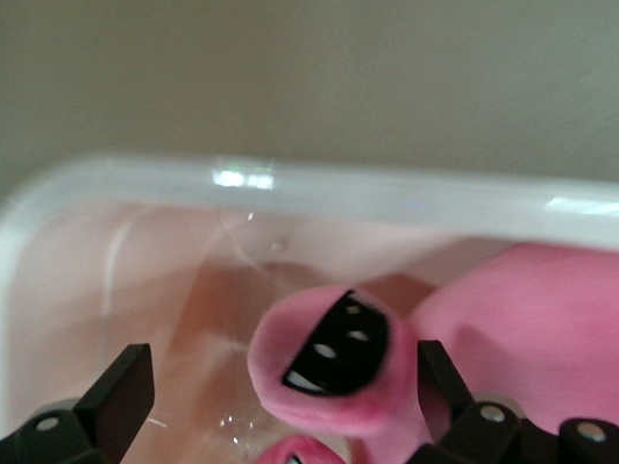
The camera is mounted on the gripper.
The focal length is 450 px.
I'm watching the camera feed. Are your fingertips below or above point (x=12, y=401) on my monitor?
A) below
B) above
B) above
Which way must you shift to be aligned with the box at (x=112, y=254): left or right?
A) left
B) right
A) left
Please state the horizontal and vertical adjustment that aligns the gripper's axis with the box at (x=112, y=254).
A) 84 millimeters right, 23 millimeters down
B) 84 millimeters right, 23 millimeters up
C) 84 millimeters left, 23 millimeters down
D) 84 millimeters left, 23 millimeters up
D) 84 millimeters left, 23 millimeters up
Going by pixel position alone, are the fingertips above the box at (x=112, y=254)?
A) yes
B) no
B) no
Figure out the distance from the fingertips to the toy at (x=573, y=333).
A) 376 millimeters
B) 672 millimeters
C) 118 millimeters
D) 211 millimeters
C) 118 millimeters
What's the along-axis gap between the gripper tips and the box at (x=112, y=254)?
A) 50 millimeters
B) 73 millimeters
A) 50 millimeters
